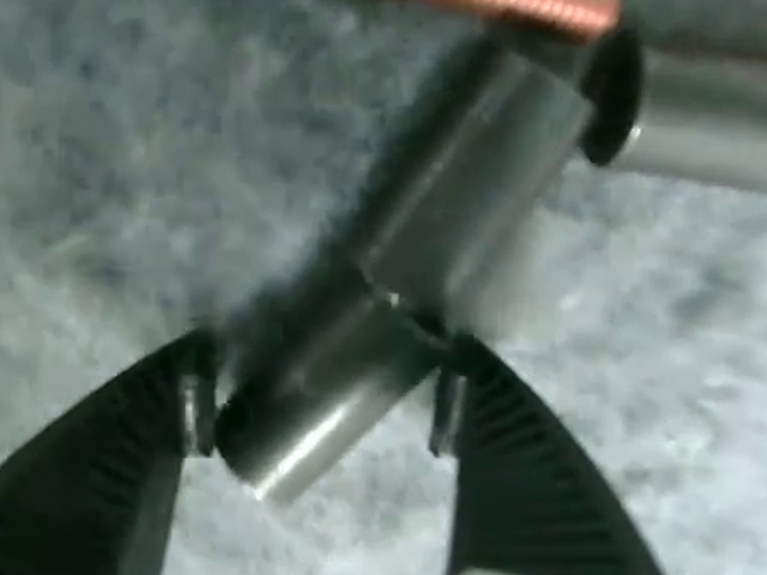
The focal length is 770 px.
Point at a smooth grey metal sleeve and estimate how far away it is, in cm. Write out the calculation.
Pixel: (718, 121)
Opposite edges: (691, 179), (707, 57)
Size in pixels = √((707 − 691)² + (179 − 57)²) = 123 px
True size ≈ 1.6 cm
Distance = focal length × true size ÷ size in pixels = 770 × 1.6 ÷ 123 = 10.0 cm
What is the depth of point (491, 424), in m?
0.103
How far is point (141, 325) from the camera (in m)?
0.119
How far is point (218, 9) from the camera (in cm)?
10.4
